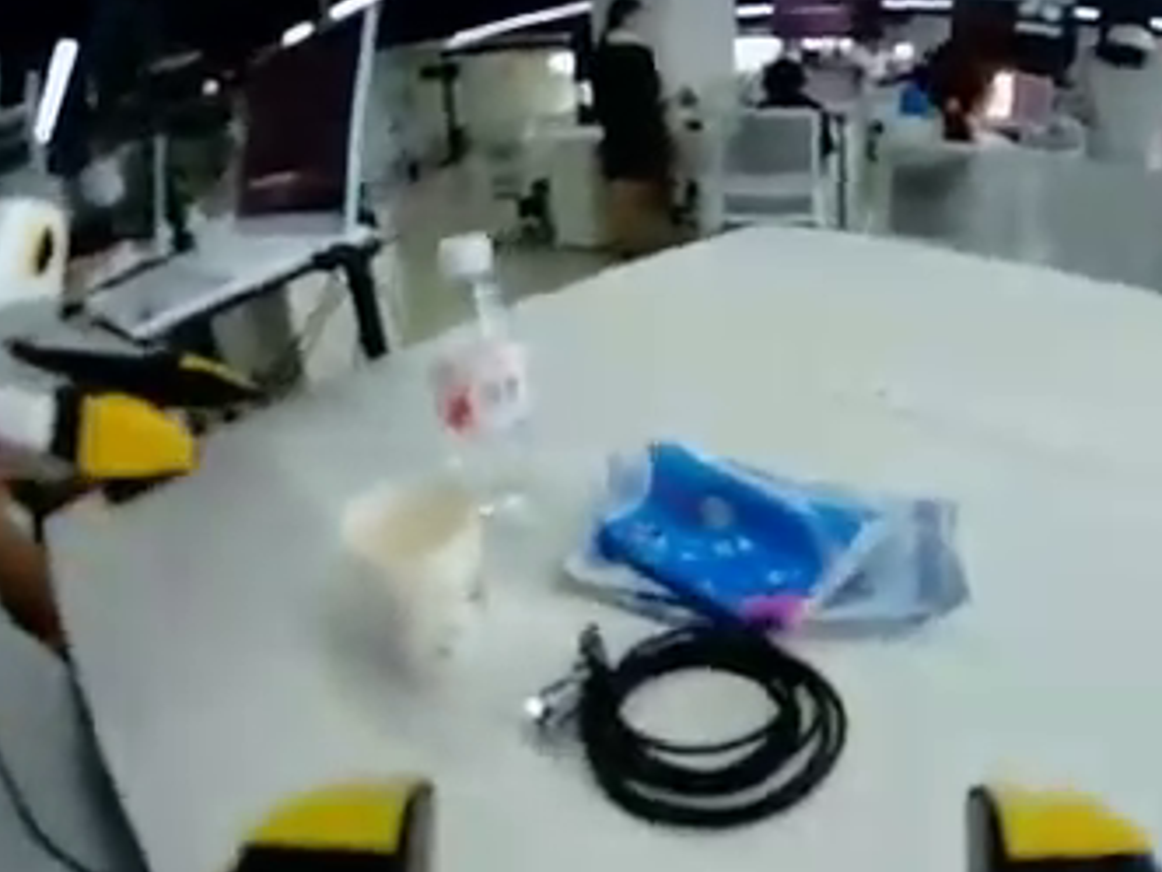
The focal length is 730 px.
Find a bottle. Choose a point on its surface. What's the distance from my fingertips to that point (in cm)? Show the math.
Where the fingertips would meet: pixel (749, 769), depth: about 12.8 cm
Bottle: pixel (481, 358), depth: about 41.3 cm
Ahead = object depth - fingertip depth = 41.3 - 12.8 = 28.5 cm
Right of the fingertips: about -13.2 cm
Down from the fingertips: about -12.1 cm
Straight-line distance = sqrt(ahead^2 + right^2 + down^2) = sqrt(28.5^2 + (-13.2)^2 + (-12.1)^2) = 33.7 cm
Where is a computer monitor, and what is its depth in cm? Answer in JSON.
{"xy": [299, 92], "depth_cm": 65.0}
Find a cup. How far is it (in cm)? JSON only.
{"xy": [411, 534], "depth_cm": 35.2}
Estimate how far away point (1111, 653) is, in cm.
32.2
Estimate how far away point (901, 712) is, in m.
0.306
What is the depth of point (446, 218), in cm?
502.3
